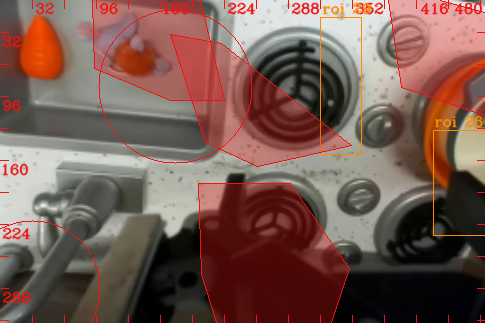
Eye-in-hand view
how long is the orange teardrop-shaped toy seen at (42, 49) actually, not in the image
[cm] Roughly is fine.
It's about 7 cm long.
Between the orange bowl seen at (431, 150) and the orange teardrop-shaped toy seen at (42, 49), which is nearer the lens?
The orange bowl is nearer.
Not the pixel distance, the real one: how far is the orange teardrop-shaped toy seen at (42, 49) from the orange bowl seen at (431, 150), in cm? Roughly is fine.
Looks like 45 cm.
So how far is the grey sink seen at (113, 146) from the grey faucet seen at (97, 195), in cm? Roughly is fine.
Close to 6 cm.
